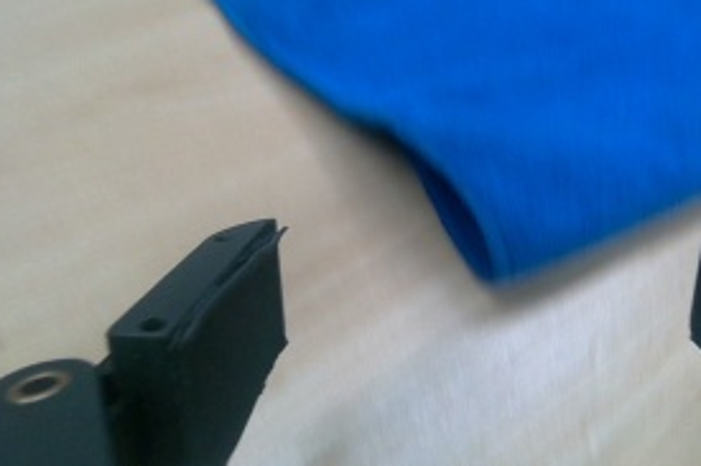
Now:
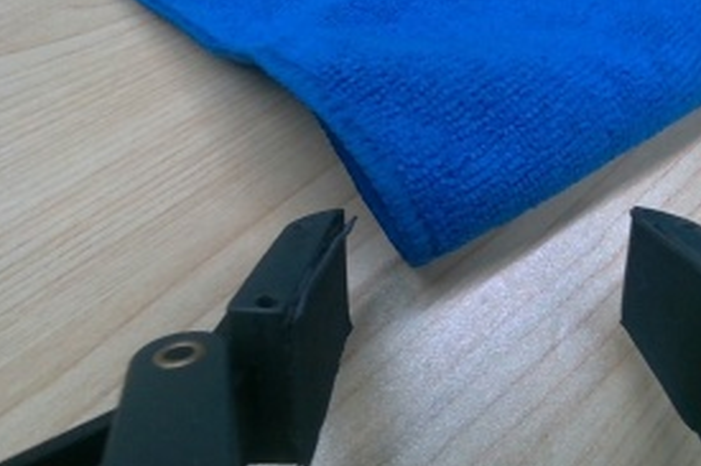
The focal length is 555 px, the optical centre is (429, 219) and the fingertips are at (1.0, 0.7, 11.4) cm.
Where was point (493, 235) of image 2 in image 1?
[553, 269]
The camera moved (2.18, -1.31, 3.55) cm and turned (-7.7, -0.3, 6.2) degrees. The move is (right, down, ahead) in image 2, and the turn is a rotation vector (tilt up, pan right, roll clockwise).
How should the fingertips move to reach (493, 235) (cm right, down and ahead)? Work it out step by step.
Match in image 1: (553, 269)
Lens distortion: small
Without the rotation = (553, 269) rotated by (7.7, 0.3, -6.2) degrees = (557, 181)
Parallax in x = 557 - 493 = 64 px
Pixels from centre = 557 - 429 = 128 px
Depth = (focal length * move right - pixels from centre * move ahead) / parallax = (555 * 2.18 - 128 * 3.55) / 64 = (1209.9 - 454.4) / 64 = 755.5 / 64 = 11.8 cm
Right of the camera = (x - centre x) * depth / focal length = (493 - 429) * 11.8 / 555 = 1.4 cm
Down from the camera = (y - centre y) * depth / focal length = (235 - 219) * 11.8 / 555 = 0.3 cm
From the fingertips = (right, down, depth) - fingertips = (1.4, 0.3, 11.8) - (1.0, 0.7, 11.4) = (0.4, -0.4, 0.4) cm
Is that point where the fingertips would close? maybe
